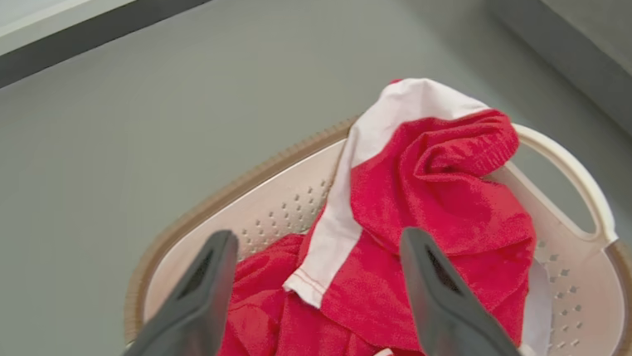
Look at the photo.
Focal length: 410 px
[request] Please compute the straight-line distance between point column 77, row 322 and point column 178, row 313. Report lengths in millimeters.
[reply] 382 mm.
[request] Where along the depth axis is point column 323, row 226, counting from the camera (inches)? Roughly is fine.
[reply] 13 in.
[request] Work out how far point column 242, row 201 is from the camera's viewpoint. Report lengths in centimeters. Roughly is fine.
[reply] 29 cm.
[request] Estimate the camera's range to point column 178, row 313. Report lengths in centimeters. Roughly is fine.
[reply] 8 cm.
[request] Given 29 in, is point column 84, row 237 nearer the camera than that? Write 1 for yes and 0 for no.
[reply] 1
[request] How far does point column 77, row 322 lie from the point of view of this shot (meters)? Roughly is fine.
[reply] 0.38 m.
